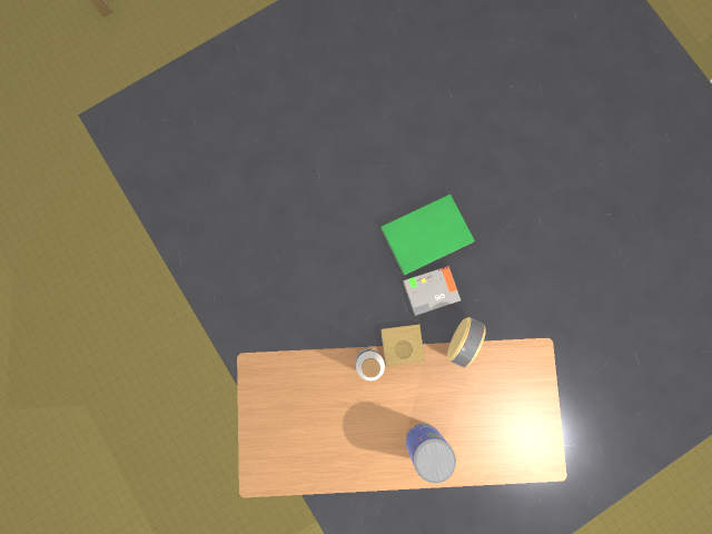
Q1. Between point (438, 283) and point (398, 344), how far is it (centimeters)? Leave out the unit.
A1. 13.6

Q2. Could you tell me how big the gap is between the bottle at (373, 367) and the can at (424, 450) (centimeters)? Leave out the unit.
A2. 11.6

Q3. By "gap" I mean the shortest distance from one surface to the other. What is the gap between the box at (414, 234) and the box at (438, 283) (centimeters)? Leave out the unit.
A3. 0.9

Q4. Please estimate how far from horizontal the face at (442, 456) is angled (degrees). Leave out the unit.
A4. 0

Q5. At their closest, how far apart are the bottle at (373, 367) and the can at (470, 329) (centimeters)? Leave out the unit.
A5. 11.5

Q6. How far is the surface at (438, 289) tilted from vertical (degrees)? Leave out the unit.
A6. 90

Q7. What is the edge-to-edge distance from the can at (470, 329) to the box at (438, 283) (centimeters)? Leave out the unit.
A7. 3.6

